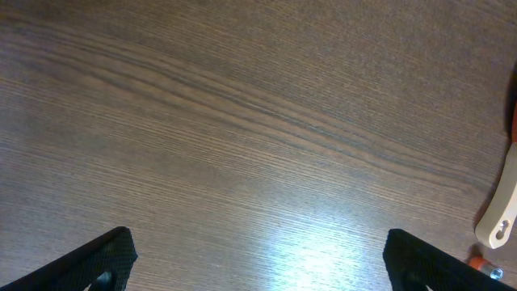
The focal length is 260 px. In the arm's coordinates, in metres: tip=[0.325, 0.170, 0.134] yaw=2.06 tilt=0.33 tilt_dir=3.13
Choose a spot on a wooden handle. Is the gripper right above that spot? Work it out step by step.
Wooden handle: at (496, 222)
Going straight down, the gripper lands at: (231, 160)
Error right in the picture ~ 0.276 m
Error up in the picture ~ -0.070 m
Picture right, in the arm's axes = (cos(yaw), sin(yaw)) = (cos(2.06), sin(2.06)) = (-0.470, 0.883)
Picture up, in the arm's axes = (-sin(yaw), cos(yaw)) = (-0.883, -0.470)
Move = error right * picture right + error up * picture up = 0.276 * (-0.470, 0.883) + (-0.070) * (-0.883, -0.470) = (-0.068, 0.277) m
Target = tip + move = (0.325, 0.170) + (-0.068, 0.277) = (0.257, 0.447) m
Distance to move = sqrt((-0.068)**2 + 0.277**2) = 0.285 m
Lined up (within 0.02 m)? 0.285 >= 0.02, so no
